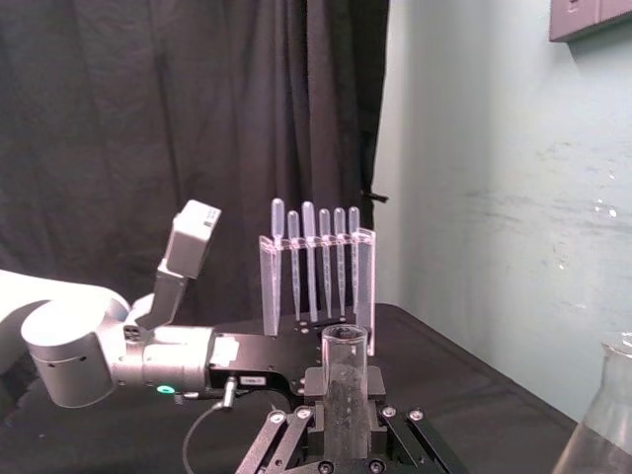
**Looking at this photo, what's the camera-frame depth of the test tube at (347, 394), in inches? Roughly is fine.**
about 6 in

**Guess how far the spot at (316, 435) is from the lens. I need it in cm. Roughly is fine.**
about 14 cm

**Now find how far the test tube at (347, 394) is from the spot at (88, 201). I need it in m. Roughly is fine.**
about 1.17 m

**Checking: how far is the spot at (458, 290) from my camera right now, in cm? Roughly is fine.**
about 103 cm

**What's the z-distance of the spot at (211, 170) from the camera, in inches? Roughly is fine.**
about 45 in

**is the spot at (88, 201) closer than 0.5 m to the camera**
nope

